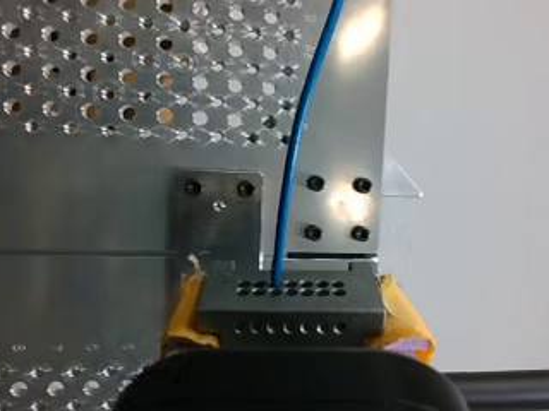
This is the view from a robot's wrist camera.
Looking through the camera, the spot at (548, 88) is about 33.8 cm away.
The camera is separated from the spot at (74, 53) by 28.9 cm.
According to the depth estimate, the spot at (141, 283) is 30.2 cm from the camera.
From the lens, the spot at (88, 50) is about 28.9 cm away.
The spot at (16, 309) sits 29.3 cm from the camera.
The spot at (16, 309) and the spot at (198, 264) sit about 10.3 cm from each other.
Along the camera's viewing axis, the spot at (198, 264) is 30.3 cm out.
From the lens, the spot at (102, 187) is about 29.5 cm away.
